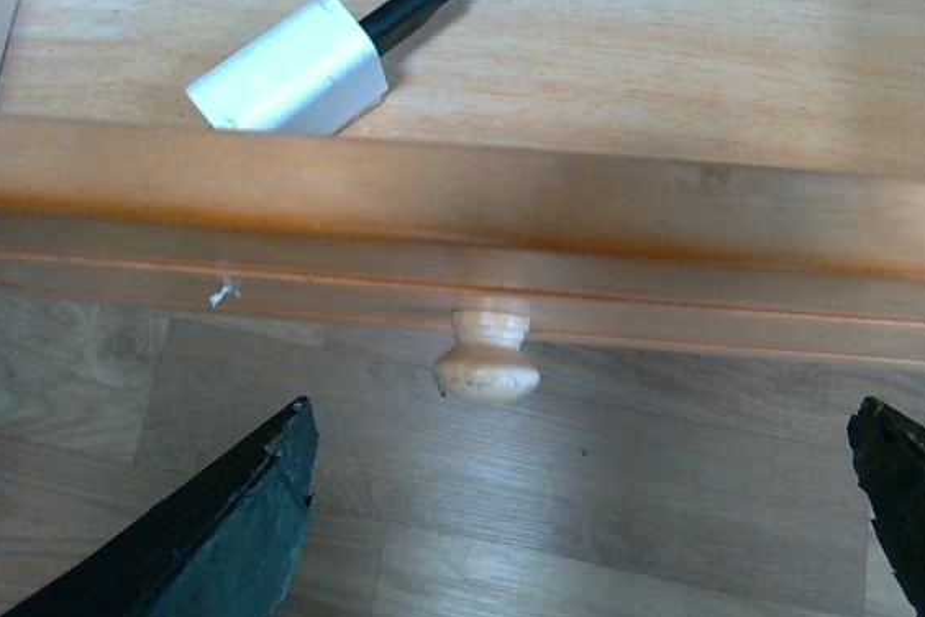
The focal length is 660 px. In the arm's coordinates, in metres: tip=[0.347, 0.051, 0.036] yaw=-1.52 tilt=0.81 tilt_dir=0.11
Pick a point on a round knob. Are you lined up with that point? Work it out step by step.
Round knob: at (487, 358)
Going straight down, the gripper lands at: (553, 446)
Error right in the picture ~ -0.016 m
Error up in the picture ~ 0.014 m
Picture right, in the arm's axes = (cos(yaw), sin(yaw)) = (cos(-1.52), sin(-1.52)) = (0.051, -0.999)
Picture up, in the arm's axes = (-sin(yaw), cos(yaw)) = (0.999, 0.051)
Move = error right * picture right + error up * picture up = -0.016 * (0.051, -0.999) + 0.014 * (0.999, 0.051) = (0.013, 0.017) m
New position = tip + move = (0.347, 0.051) + (0.013, 0.017) = (0.360, 0.068) m
Distance to move = sqrt(0.013**2 + 0.017**2) = 0.021 m
Lined up (within 0.02 m)? 0.021 >= 0.02, so no
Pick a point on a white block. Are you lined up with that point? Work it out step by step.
White block: at (297, 73)
Going straight down, the gripper lands at: (553, 446)
Error right in the picture ~ -0.068 m
Error up in the picture ~ 0.086 m
Picture right, in the arm's axes = (cos(yaw), sin(yaw)) = (cos(-1.52), sin(-1.52)) = (0.051, -0.999)
Picture up, in the arm's axes = (-sin(yaw), cos(yaw)) = (0.999, 0.051)
Move = error right * picture right + error up * picture up = -0.068 * (0.051, -0.999) + 0.086 * (0.999, 0.051) = (0.082, 0.072) m
New position = tip + move = (0.347, 0.051) + (0.082, 0.072) = (0.429, 0.123) m
Distance to move = sqrt(0.082**2 + 0.072**2) = 0.109 m
Lined up (within 0.02 m)? 0.109 >= 0.02, so no
